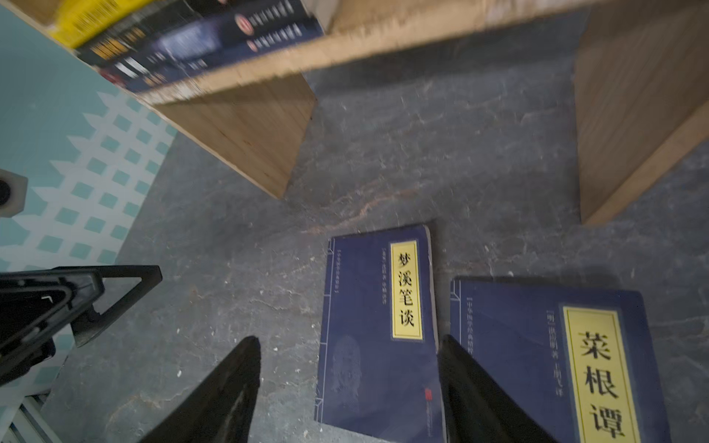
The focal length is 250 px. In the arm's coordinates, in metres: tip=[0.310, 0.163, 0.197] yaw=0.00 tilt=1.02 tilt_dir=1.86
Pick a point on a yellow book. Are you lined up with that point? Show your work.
Yellow book: at (85, 17)
Spot straight below the gripper: (421, 353)
Error right in the image ≈ -0.140 m
Error up in the image ≈ 0.177 m
Image right, in the arm's axes = (cos(yaw), sin(yaw)) = (cos(0.00), sin(0.00)) = (1.000, 0.000)
Image up, in the arm's axes = (-sin(yaw), cos(yaw)) = (0.000, 1.000)
Move = error right * image right + error up * image up = -0.140 * (1.000, 0.000) + 0.177 * (0.000, 1.000) = (-0.140, 0.177) m
Target = tip + move = (0.310, 0.163) + (-0.140, 0.177) = (0.170, 0.340) m
Distance to move = sqrt((-0.140)^2 + 0.177^2) = 0.226 m
Lined up (within 0.02 m)? 0.226 >= 0.02, so no
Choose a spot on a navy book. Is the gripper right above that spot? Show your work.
Navy book: at (377, 391)
Spot straight below the gripper: (421, 353)
Error right in the image ≈ -0.047 m
Error up in the image ≈ -0.031 m
Image right, in the arm's axes = (cos(yaw), sin(yaw)) = (cos(0.00), sin(0.00)) = (1.000, 0.000)
Image up, in the arm's axes = (-sin(yaw), cos(yaw)) = (0.000, 1.000)
Move = error right * image right + error up * image up = -0.047 * (1.000, 0.000) + (-0.031) * (0.000, 1.000) = (-0.047, -0.031) m
Target = tip + move = (0.310, 0.163) + (-0.047, -0.031) = (0.263, 0.132) m
Distance to move = sqrt((-0.047)^2 + (-0.031)^2) = 0.056 m
Lined up (within 0.02 m)? 0.056 >= 0.02, so no
